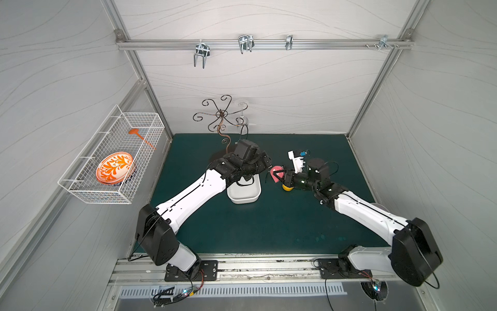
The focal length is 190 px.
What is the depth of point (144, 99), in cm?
98.2
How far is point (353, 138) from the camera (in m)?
1.264
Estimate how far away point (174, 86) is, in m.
0.989
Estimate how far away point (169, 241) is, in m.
0.419
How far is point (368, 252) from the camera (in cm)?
58.6
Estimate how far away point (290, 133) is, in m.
1.266
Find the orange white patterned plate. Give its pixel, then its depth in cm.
(111, 166), 64.4 cm
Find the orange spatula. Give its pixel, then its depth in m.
(134, 131), 0.794 m
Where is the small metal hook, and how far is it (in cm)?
(289, 43), 80.0 cm
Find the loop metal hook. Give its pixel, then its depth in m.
(246, 42), 0.781 m
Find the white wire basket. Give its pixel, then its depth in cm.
(111, 170), 64.3 cm
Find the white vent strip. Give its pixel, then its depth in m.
(126, 290), 0.706 m
